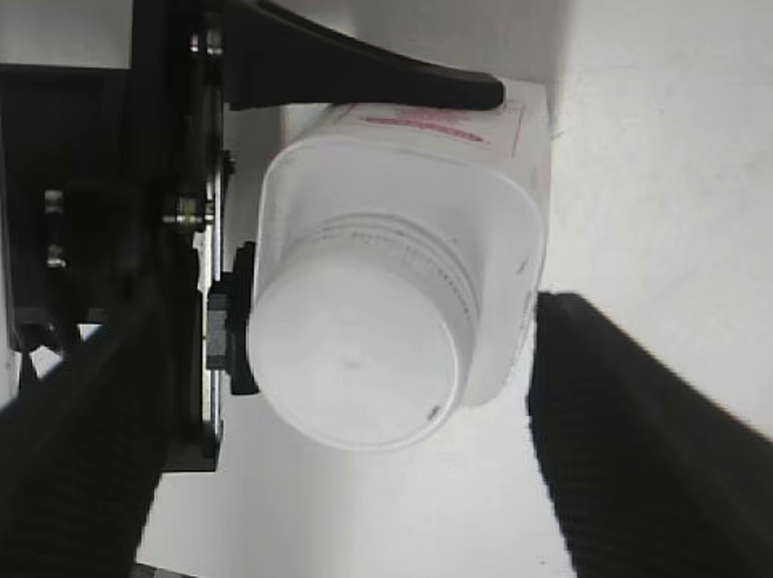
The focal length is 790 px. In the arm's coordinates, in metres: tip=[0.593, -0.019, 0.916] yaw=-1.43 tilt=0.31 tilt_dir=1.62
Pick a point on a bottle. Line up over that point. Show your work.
Bottle: at (404, 214)
Where the gripper would land: (364, 328)
Offset right in the image ≈ 0.001 m
Offset up in the image ≈ 0.011 m
Image right, in the arm's axes = (cos(yaw), sin(yaw)) = (cos(-1.43), sin(-1.43)) = (0.140, -0.990)
Image up, in the arm's axes = (-sin(yaw), cos(yaw)) = (0.990, 0.140)
Move = offset right × image right + offset up × image up = 0.001 × (0.140, -0.990) + 0.011 × (0.990, 0.140) = (0.011, 0.001) m
New position = tip + move = (0.593, -0.019) + (0.011, 0.001) = (0.604, -0.018) m
Distance to move = √(0.011² + 0.001²) = 0.011 m
Already lined up (within 0.02 m)? 0.011 < 0.02, so yes
